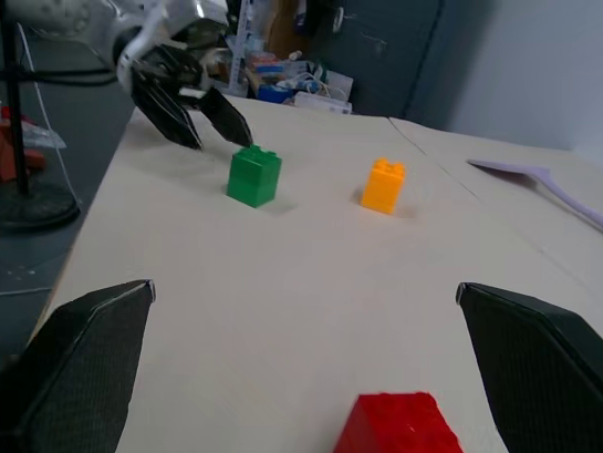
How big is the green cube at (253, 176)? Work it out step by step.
Physical size ≈ 4.6 cm
Edges: (248, 204), (259, 148)
Size in pixels = √((259 − 248)² + (204 − 148)²) = 57 px
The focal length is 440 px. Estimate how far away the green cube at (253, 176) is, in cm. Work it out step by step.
Distance = focal length × physical size / size in pixels = 440 × 4.6 / 57 = 35.5 cm
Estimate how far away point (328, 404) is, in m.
0.196
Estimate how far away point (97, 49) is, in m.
0.398
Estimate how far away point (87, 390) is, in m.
0.067
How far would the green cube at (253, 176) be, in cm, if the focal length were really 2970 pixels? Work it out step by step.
Distance = focal length × physical size / size in pixels = 2970 × 4.6 / 57 = 239.7 cm
